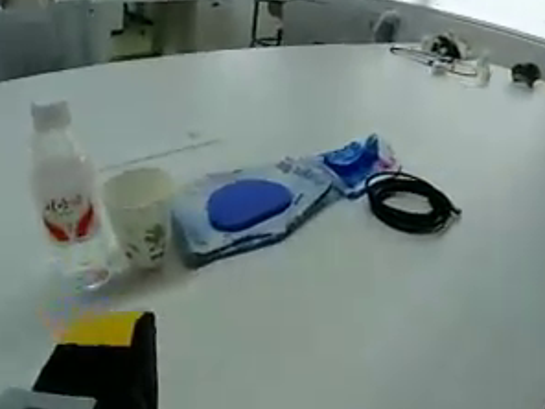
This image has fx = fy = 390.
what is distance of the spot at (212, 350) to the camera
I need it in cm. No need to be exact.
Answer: 30 cm
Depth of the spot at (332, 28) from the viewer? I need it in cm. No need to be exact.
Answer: 165 cm
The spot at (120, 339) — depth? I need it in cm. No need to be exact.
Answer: 10 cm
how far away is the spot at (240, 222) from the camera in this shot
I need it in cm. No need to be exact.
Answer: 44 cm
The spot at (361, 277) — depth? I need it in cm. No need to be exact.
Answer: 38 cm
